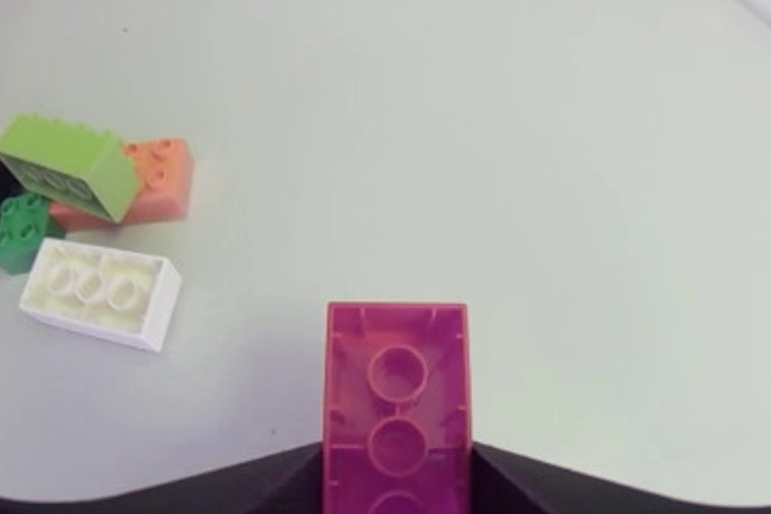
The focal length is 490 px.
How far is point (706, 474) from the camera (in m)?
0.181
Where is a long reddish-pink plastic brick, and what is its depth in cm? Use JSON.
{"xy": [393, 402], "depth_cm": 10.9}
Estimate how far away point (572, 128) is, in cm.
23.0
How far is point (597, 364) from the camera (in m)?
0.191
